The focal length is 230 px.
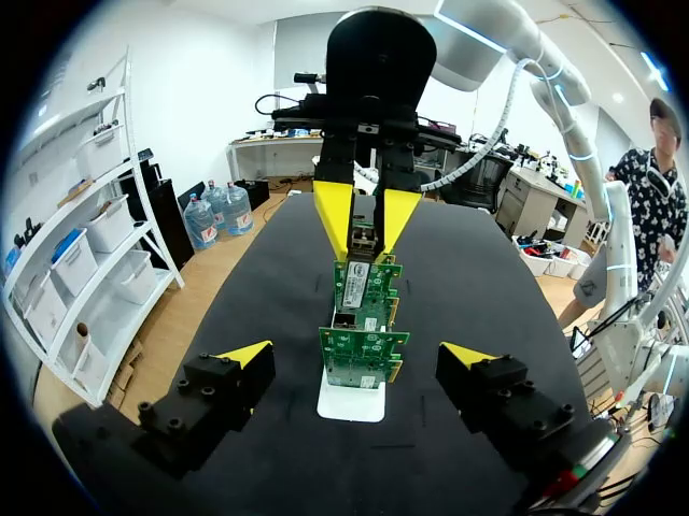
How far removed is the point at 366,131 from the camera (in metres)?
0.152

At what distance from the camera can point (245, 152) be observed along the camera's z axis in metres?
2.624

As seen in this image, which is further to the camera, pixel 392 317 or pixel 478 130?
pixel 478 130

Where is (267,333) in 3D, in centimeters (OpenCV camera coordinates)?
(-13.3, 10.8, 31.4)

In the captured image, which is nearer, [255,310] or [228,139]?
[255,310]

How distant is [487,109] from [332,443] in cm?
348.4

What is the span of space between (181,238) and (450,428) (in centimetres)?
201.0

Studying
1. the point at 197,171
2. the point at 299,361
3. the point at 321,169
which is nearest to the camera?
the point at 321,169

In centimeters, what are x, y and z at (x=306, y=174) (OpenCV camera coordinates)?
(-72.1, -130.8, 313.0)

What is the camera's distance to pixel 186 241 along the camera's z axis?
1.514 metres

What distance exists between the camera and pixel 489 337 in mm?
315

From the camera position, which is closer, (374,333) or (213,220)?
(374,333)

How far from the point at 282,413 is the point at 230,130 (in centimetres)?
298.4

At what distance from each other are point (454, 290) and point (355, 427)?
298mm

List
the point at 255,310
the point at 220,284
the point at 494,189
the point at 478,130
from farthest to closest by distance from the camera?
the point at 478,130 → the point at 494,189 → the point at 220,284 → the point at 255,310

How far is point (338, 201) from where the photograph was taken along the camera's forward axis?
13.6 centimetres

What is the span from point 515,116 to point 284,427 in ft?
12.001

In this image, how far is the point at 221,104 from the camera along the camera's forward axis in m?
1.779

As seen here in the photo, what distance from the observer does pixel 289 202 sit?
0.670 meters

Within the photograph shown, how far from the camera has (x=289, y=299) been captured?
0.371 metres

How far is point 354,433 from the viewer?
0.686 ft

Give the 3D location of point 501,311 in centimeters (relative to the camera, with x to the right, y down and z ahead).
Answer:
(27.5, 9.1, 35.6)

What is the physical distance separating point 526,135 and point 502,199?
1.564m
